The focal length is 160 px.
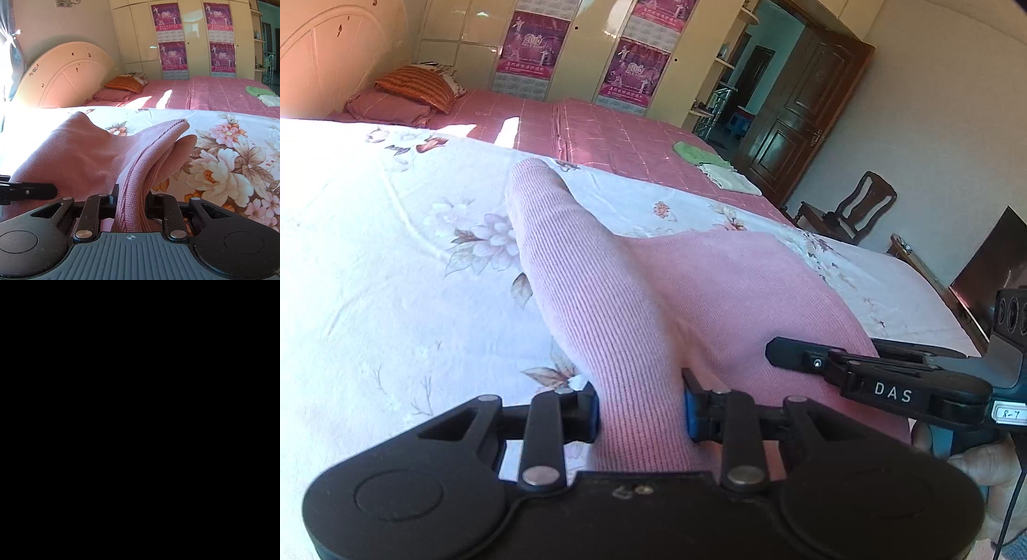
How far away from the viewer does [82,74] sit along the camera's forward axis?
4.510ft

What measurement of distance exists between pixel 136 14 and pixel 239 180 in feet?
8.057

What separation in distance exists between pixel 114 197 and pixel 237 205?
197mm

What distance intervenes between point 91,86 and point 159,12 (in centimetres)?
147.7

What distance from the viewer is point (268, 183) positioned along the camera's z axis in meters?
0.205

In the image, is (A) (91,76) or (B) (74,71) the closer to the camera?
(B) (74,71)

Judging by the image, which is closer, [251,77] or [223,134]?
[223,134]

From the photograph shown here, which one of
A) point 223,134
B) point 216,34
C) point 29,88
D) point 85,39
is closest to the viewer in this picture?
point 223,134

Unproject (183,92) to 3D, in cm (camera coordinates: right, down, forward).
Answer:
(40.6, -44.6, 143.4)

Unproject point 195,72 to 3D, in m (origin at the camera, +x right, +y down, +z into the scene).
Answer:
(0.822, -0.992, 2.130)

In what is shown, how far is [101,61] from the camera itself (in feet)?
5.422

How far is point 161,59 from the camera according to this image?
214.6cm

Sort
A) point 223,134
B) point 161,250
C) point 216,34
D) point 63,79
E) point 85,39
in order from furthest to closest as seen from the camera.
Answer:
point 216,34, point 85,39, point 63,79, point 223,134, point 161,250

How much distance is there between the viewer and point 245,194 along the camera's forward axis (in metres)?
0.204

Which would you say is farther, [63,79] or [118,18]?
[118,18]

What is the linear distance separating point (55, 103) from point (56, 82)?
0.165 m

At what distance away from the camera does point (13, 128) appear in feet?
1.651

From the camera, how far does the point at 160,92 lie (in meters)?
1.537

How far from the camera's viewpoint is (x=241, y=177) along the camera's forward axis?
0.760 feet

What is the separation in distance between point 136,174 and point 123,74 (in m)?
2.468

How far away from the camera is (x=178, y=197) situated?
0.228m

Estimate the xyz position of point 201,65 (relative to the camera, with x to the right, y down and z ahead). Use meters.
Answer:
(0.904, -1.081, 2.047)

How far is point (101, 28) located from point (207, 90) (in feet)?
4.960
